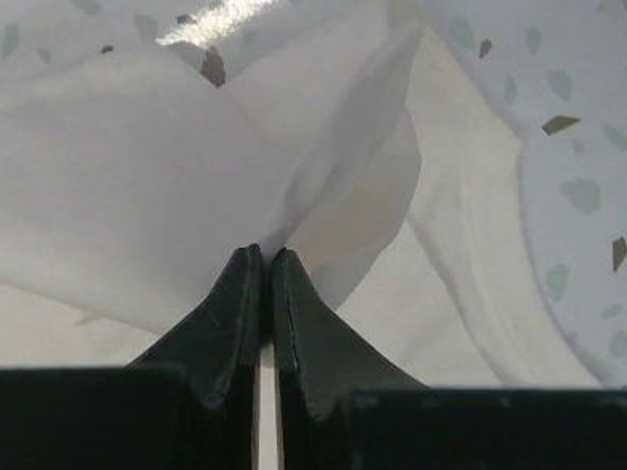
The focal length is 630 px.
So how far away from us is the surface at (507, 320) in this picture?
The depth is 13.5 inches.
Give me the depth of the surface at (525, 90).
Roughly 12.1 inches from the viewpoint.
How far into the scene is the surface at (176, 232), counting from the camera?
11.2 inches, roughly.
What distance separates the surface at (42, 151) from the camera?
I'd say 10.6 inches.
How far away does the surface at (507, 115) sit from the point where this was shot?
I'd say 12.3 inches.
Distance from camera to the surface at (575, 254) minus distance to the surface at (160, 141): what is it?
Something like 2.2 inches.
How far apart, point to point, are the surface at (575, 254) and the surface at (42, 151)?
I'd say 10.5 inches.
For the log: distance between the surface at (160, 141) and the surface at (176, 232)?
1.7 inches
